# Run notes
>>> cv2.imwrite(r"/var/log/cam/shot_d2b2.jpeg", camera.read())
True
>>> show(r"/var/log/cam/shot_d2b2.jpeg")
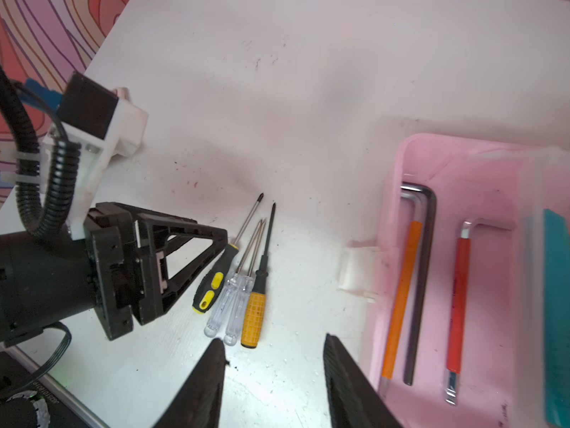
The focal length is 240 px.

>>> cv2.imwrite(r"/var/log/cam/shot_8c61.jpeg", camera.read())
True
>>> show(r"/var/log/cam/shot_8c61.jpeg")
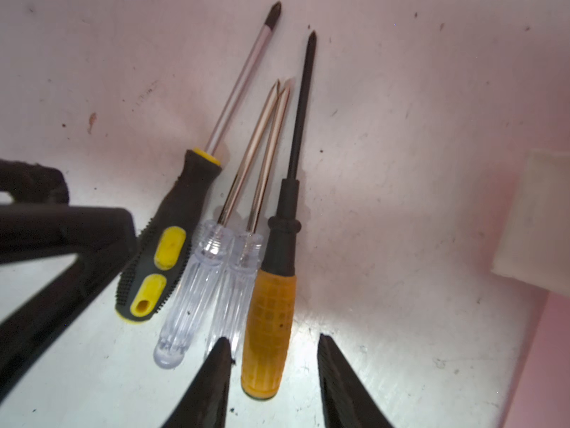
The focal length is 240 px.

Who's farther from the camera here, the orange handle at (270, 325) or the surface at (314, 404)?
The surface at (314, 404)

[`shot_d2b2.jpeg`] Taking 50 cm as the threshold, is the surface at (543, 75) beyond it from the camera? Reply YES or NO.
NO

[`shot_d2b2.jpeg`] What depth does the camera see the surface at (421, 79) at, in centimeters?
Around 33.7 cm

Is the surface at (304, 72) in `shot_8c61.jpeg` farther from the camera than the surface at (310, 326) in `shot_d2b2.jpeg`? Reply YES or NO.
NO

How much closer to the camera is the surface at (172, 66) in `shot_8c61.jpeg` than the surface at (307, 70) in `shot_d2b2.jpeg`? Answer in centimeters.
24.2 cm

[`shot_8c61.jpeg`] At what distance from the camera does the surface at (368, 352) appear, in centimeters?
Around 12.8 cm

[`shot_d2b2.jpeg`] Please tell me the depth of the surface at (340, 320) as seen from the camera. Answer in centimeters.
Around 27.7 cm

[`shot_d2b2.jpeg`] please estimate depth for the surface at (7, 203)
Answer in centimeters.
Around 37.0 cm

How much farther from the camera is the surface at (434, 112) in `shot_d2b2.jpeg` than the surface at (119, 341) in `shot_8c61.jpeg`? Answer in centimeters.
19.0 cm

